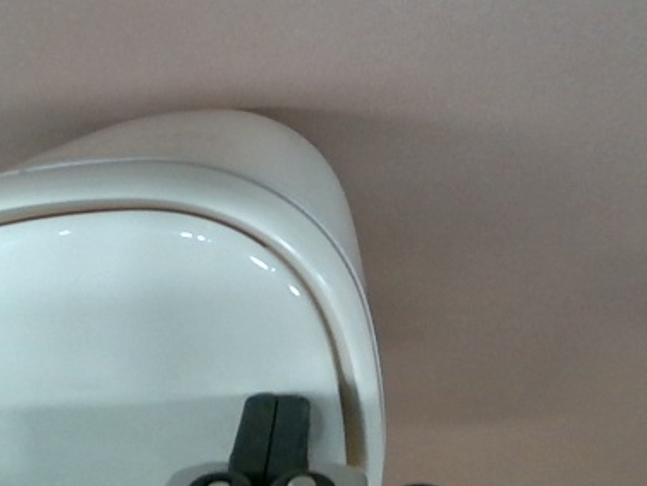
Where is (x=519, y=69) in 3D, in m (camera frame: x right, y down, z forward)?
(0.080, -0.071, 0.265)

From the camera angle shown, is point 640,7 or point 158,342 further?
point 640,7

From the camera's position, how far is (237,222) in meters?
0.145

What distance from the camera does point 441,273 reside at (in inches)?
11.68

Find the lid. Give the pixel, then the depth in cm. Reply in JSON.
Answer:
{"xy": [96, 347], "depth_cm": 15.3}

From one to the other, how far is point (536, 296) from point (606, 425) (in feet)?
0.255

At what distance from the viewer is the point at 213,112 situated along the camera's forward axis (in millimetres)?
267

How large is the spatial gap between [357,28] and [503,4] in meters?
0.059

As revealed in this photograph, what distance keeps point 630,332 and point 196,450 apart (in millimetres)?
222

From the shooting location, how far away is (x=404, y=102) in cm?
27.1

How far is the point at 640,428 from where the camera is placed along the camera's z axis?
0.321 m

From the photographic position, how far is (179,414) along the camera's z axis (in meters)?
0.159

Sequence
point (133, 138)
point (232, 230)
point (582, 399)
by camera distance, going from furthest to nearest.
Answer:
1. point (582, 399)
2. point (133, 138)
3. point (232, 230)

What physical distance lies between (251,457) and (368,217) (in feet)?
0.567

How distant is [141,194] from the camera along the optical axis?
5.69 inches

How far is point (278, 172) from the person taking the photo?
7.42 inches

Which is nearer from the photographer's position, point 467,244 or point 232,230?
point 232,230

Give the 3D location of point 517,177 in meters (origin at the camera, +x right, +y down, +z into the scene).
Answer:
(0.083, -0.028, 0.281)
